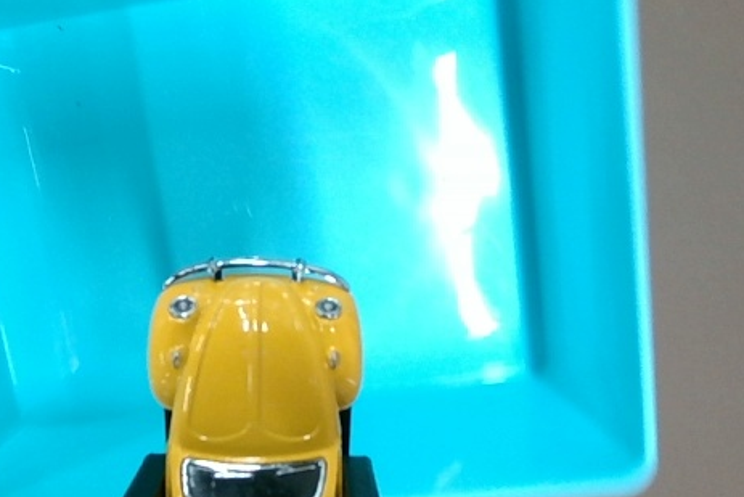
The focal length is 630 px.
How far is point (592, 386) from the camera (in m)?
0.270
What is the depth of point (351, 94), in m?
0.305
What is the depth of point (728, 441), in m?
0.328
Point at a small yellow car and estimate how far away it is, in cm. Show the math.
Pixel: (256, 340)
Endpoints: (167, 446), (343, 446)
Size in pixels = 343 - 167 = 176 px
Real size ≈ 3.7 cm
Depth = focal length × real size / size in pixels = 630 × 3.7 / 176 = 13.2 cm
